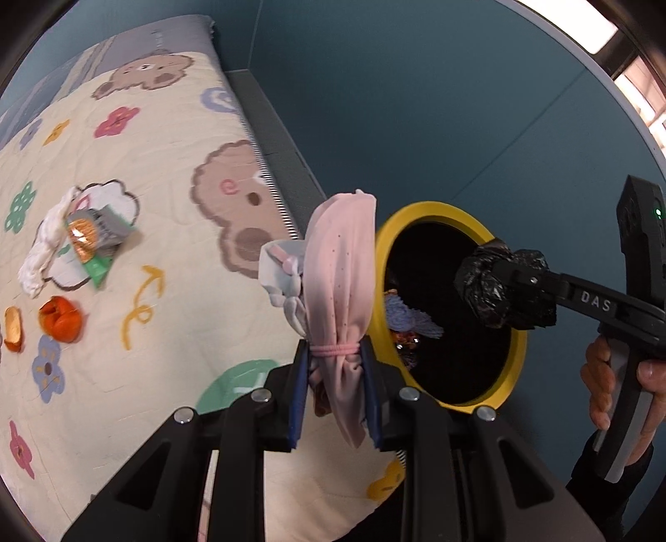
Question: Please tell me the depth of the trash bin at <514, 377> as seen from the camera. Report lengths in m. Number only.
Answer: 0.263

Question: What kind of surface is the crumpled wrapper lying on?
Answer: A bed with a patterned cover

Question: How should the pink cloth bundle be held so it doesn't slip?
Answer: Gently but firmly around its middle

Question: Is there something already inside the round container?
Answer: Yes, some items are inside

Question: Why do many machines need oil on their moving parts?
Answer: Oil reduces friction, so the parts wear less and stay cooler.

